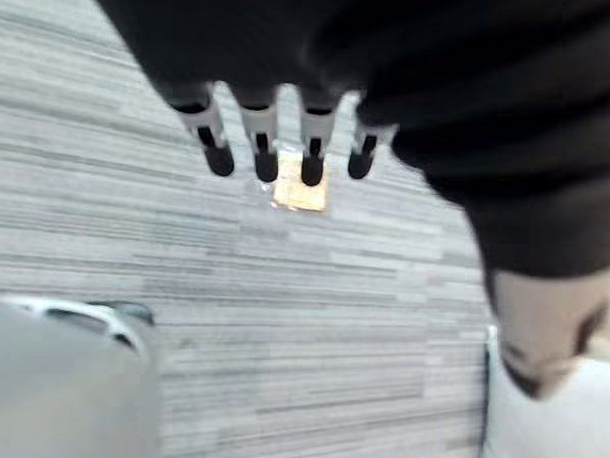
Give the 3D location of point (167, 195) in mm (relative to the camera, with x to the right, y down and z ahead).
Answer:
(-256, -62, 574)

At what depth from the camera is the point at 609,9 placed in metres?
0.062

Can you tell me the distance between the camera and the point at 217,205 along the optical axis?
601 mm

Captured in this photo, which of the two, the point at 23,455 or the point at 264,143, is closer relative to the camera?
the point at 23,455

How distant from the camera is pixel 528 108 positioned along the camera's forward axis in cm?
7.4

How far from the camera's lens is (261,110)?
12.8cm

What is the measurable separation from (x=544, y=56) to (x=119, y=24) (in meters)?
0.093

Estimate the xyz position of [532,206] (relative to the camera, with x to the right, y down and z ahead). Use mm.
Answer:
(63, -6, 84)

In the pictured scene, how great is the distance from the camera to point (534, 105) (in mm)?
74

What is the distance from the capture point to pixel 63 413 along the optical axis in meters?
0.144

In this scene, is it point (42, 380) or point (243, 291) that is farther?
point (243, 291)

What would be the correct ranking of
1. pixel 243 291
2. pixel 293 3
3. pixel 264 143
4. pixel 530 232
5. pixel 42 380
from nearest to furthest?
1. pixel 293 3
2. pixel 530 232
3. pixel 42 380
4. pixel 264 143
5. pixel 243 291

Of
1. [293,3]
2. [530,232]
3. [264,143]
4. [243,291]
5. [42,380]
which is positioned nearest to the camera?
[293,3]

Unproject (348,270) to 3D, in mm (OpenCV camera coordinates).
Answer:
(99, 95, 685)

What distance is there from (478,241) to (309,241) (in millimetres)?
531

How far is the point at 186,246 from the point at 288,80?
0.548 m

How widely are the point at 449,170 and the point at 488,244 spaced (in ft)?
0.226

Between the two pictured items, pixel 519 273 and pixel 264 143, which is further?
pixel 264 143

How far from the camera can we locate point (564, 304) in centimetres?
12.7

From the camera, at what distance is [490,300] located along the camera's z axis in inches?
5.98

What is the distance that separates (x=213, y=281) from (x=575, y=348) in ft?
1.789

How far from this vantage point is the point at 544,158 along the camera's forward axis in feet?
0.248

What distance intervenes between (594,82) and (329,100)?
75 mm
